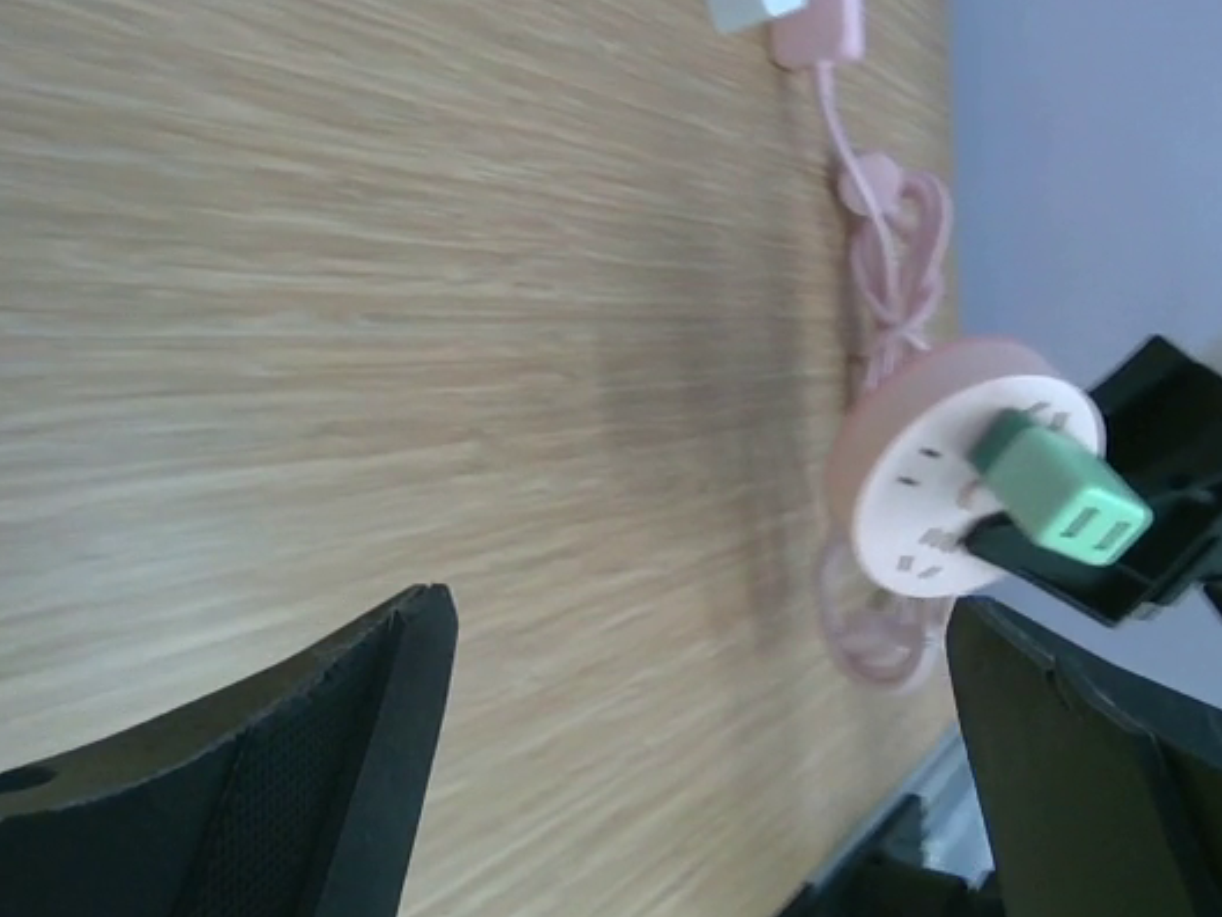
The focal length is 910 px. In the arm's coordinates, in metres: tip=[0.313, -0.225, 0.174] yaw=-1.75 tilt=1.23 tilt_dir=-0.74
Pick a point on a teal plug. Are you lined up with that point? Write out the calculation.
Teal plug: at (1058, 492)
Where the gripper would land, going straight down: (193, 581)
Error right in the picture ≈ 0.170 m
Error up in the picture ≈ 0.026 m
Picture right, in the arm's axes = (cos(yaw), sin(yaw)) = (cos(-1.75), sin(-1.75)) = (-0.178, -0.984)
Picture up, in the arm's axes = (-sin(yaw), cos(yaw)) = (0.984, -0.178)
Move = error right * picture right + error up * picture up = 0.170 * (-0.178, -0.984) + 0.026 * (0.984, -0.178) = (-0.005, -0.172) m
Goal = tip + move = (0.313, -0.225) + (-0.005, -0.172) = (0.308, -0.397) m
Length of the move = sqrt((-0.005)^2 + (-0.172)^2) = 0.172 m
Lined up (within 0.02 m)? 0.172 >= 0.02, so no
